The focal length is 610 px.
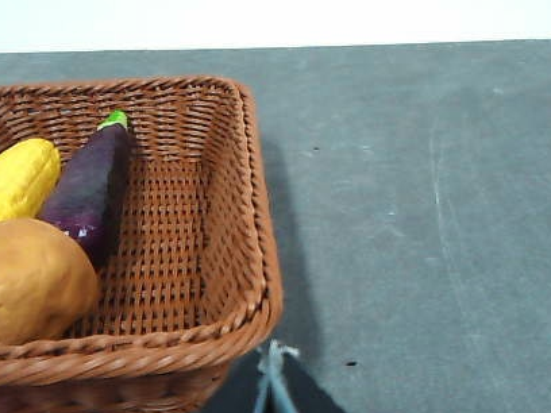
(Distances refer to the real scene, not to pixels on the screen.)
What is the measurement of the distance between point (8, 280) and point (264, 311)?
0.337ft

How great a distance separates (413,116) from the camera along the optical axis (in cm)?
54.7

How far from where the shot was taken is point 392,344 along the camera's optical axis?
0.299 metres

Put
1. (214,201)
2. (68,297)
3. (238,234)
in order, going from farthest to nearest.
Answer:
(214,201) → (238,234) → (68,297)

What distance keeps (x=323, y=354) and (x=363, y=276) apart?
0.069 m

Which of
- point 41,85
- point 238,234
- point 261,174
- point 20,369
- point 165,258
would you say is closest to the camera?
point 20,369

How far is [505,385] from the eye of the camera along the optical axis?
10.85 inches

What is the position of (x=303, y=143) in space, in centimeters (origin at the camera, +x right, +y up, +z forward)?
(2.3, 5.1, 50.1)

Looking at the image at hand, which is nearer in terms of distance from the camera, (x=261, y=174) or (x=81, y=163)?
(x=261, y=174)

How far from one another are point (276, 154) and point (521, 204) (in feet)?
0.606

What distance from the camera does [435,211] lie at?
40.8 centimetres

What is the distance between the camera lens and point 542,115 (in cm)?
54.6

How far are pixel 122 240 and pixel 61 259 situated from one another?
0.105 m

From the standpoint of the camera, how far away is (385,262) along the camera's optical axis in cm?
35.8

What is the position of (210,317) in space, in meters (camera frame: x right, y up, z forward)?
(-0.033, -0.055, 0.300)

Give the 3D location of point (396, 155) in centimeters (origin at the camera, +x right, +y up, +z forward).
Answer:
(9.5, 3.9, 48.0)

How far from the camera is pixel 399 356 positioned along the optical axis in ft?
0.955

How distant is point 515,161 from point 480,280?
16.3 centimetres

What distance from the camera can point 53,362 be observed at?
204mm

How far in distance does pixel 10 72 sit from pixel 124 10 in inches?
5.56

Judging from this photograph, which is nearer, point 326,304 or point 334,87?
point 326,304

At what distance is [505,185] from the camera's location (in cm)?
43.6

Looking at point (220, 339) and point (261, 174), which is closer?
point (220, 339)
